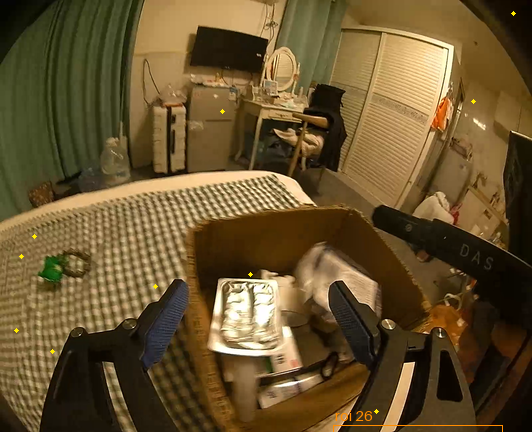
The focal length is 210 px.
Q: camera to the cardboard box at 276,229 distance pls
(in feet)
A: 1
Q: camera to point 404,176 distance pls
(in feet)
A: 5
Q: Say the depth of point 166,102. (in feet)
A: 4
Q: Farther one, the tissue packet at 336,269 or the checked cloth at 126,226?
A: checked cloth
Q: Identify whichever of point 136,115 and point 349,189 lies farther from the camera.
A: point 349,189
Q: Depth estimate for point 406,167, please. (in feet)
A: 5
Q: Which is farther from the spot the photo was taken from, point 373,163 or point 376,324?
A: point 373,163
